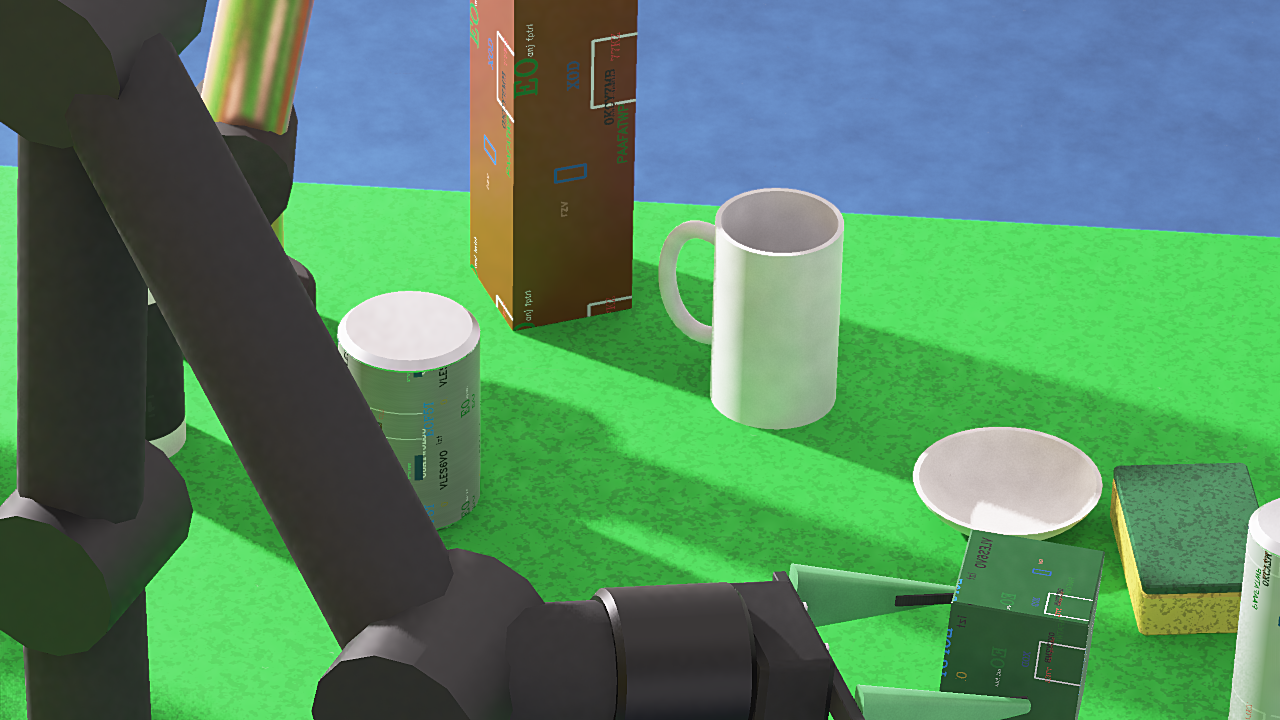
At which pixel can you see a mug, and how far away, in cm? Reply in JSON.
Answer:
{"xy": [767, 305], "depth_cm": 268.6}

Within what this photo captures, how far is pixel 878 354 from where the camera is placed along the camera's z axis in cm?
279.3

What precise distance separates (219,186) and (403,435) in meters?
0.490

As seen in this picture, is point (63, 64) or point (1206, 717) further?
point (1206, 717)

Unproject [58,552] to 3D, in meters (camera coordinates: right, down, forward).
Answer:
(-0.264, 0.088, 2.283)

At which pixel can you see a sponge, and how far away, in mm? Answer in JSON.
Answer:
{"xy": [1183, 543], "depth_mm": 2591}

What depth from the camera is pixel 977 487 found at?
8.792ft

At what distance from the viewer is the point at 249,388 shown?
6.892 feet

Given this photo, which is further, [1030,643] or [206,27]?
[206,27]

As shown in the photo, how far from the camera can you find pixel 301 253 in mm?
2870

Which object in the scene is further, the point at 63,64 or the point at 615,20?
the point at 615,20

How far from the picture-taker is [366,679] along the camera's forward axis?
6.727 ft

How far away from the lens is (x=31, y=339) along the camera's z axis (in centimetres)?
224.3

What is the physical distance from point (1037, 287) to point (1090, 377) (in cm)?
9.5

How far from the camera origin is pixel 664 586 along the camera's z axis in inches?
83.14

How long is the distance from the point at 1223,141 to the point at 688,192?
0.529m

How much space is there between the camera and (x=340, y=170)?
15.657 ft

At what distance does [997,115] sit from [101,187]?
2.803m

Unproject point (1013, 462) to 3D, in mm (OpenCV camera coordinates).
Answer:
(200, 55, 2692)
